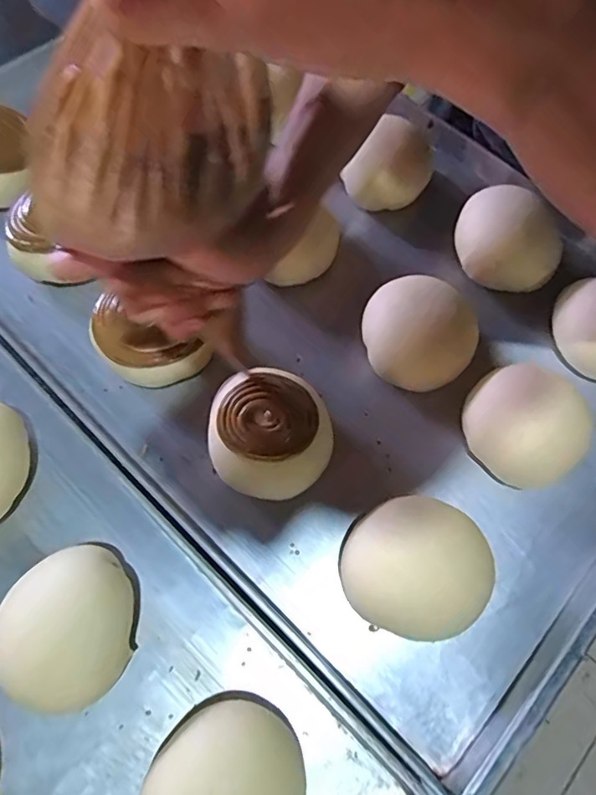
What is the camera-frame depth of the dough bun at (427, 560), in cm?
34.9
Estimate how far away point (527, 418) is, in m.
0.360
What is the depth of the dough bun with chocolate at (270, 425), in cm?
37.5
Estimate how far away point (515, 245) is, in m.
0.433
